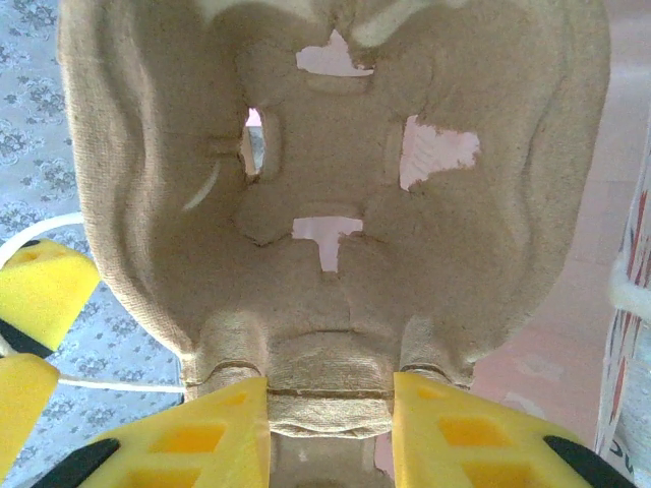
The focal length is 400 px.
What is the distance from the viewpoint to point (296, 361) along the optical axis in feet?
0.320

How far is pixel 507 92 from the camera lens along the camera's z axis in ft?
0.289

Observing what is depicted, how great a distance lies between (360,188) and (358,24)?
47 millimetres

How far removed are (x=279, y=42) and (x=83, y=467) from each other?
0.096 m

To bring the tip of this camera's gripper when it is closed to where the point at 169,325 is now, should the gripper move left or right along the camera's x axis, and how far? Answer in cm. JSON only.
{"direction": "left", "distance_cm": 3.7}

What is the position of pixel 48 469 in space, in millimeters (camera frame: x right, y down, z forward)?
(-487, 393, 688)

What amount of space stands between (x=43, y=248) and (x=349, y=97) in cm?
17.0

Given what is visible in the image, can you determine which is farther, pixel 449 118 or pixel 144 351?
pixel 144 351

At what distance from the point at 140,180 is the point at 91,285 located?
13.8cm

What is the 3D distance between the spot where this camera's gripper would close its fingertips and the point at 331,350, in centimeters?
1.1

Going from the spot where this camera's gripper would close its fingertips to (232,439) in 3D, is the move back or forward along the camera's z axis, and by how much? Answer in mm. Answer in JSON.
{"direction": "back", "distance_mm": 30}

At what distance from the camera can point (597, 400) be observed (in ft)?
1.087

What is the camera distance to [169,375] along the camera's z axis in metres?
0.867

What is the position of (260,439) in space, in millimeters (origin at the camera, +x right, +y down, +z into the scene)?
(-13, 37, 75)

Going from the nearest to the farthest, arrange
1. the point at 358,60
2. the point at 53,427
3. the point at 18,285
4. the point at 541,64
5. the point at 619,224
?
the point at 541,64, the point at 358,60, the point at 18,285, the point at 619,224, the point at 53,427

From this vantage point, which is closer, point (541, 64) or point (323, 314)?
point (541, 64)

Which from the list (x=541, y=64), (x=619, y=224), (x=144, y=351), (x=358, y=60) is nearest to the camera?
(x=541, y=64)

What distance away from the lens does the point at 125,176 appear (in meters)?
0.081

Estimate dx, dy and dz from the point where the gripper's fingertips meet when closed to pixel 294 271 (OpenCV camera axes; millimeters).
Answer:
(-10, -28, 19)

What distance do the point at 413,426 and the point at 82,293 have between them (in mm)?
184

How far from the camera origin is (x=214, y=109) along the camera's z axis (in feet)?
0.317

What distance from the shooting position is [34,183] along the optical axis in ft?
1.959

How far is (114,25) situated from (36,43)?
66.5 centimetres

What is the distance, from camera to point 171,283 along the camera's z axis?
9.3cm

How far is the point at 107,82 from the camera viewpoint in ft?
0.243

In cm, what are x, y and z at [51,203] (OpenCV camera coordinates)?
(-43.5, -6.4, 62.1)
